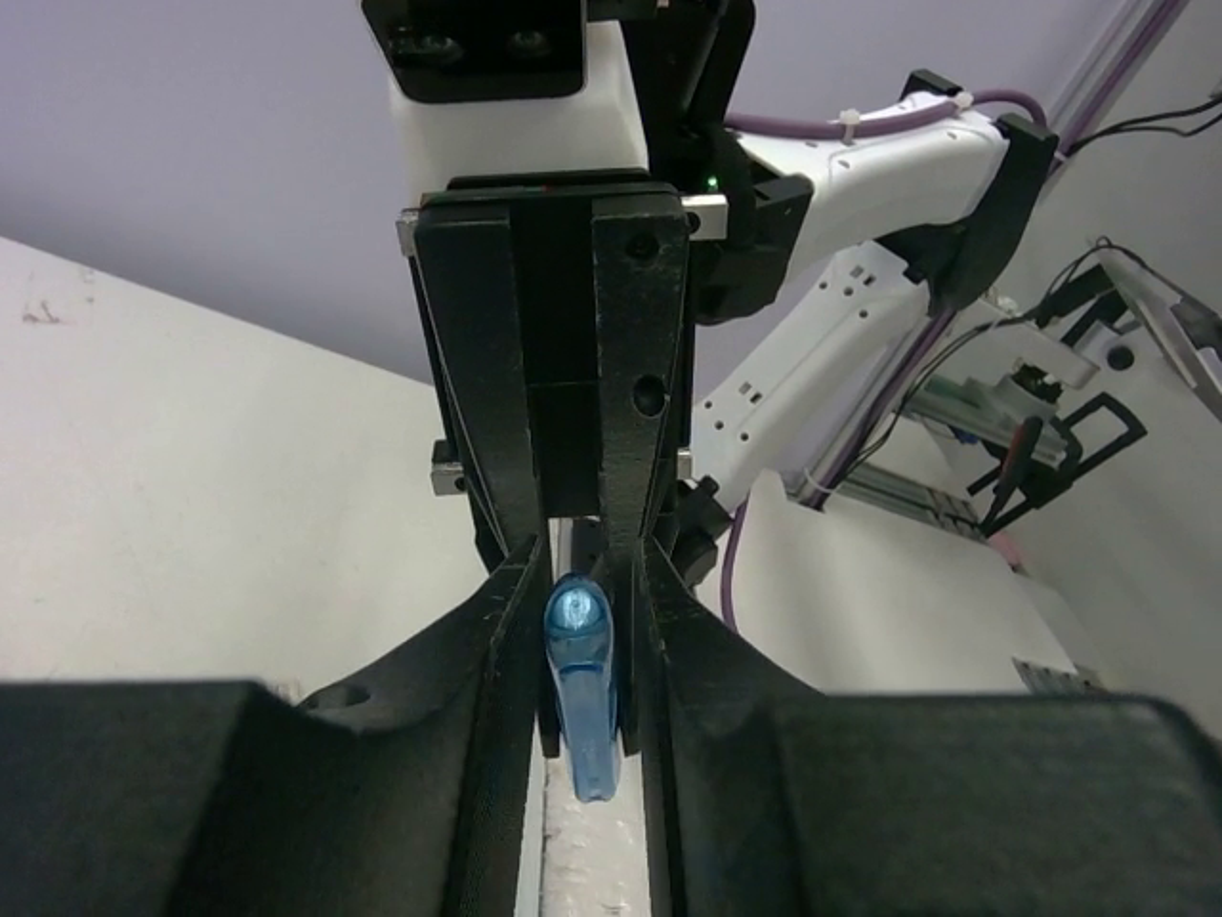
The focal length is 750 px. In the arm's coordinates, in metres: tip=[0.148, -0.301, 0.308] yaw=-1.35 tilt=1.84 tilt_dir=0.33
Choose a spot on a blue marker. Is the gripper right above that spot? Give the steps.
Blue marker: at (579, 631)
Where the gripper would land: (567, 614)
Gap right in the picture ≈ 0.004 m
Gap up in the picture ≈ -0.002 m
Picture right, in the arm's axes = (cos(yaw), sin(yaw)) = (cos(-1.35), sin(-1.35)) = (0.219, -0.976)
Picture up, in the arm's axes = (-sin(yaw), cos(yaw)) = (0.976, 0.219)
Move = gap right × picture right + gap up × picture up = 0.004 × (0.219, -0.976) + (-0.002) × (0.976, 0.219) = (-0.001, -0.004) m
Goal = tip + move = (0.148, -0.301) + (-0.001, -0.004) = (0.147, -0.305) m
Distance to move = √((-0.001)² + (-0.004)²) = 0.004 m
Lined up (within 0.02 m)? 0.004 < 0.02, so yes
